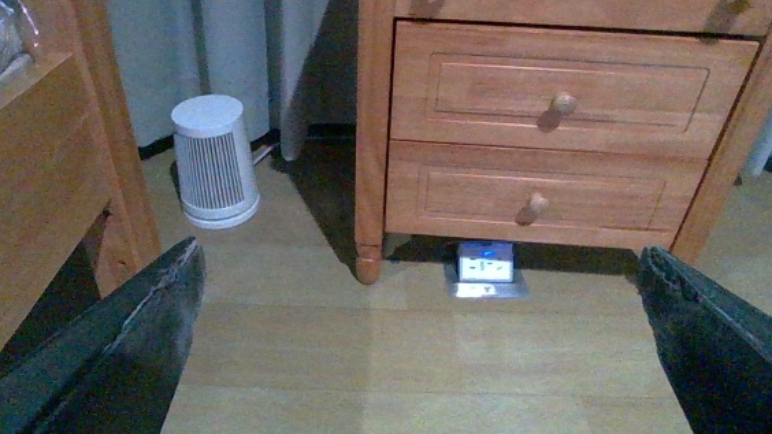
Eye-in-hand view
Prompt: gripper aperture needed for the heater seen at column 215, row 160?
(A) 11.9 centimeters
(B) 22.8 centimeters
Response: A

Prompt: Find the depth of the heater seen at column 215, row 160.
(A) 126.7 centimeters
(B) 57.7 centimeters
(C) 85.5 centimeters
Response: C

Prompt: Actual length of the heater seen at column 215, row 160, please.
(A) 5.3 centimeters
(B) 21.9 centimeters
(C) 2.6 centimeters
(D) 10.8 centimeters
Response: B

